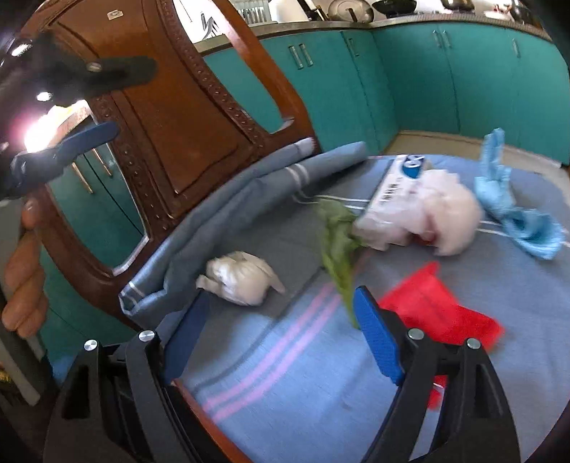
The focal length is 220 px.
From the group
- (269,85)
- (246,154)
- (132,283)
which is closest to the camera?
(132,283)

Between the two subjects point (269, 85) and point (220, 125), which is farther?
point (269, 85)

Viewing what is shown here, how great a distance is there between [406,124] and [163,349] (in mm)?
1568

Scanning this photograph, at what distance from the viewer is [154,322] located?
0.18 meters

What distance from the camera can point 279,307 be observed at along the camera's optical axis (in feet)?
0.64

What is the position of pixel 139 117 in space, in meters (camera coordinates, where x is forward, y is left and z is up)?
(0.179, 0.158, 0.125)

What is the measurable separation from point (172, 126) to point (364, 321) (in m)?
0.26

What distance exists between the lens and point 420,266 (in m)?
0.16

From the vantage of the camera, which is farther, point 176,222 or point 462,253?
point 176,222

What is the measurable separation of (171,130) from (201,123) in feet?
0.13

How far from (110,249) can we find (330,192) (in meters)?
0.53

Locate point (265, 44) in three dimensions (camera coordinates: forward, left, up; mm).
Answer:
(522, 62, 602)

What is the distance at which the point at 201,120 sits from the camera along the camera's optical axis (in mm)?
231

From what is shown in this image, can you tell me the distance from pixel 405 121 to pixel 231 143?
1372mm

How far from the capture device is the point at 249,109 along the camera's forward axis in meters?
0.56

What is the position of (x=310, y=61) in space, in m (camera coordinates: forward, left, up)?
(0.649, -0.095, 0.643)

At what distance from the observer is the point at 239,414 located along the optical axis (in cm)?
12.2

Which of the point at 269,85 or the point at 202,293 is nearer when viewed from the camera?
the point at 202,293

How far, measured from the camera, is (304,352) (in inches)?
6.03

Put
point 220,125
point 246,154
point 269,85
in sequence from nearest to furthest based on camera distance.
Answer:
point 220,125
point 246,154
point 269,85

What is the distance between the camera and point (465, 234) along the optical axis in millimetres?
130

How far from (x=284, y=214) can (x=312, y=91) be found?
646 millimetres

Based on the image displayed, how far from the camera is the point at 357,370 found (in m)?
0.13
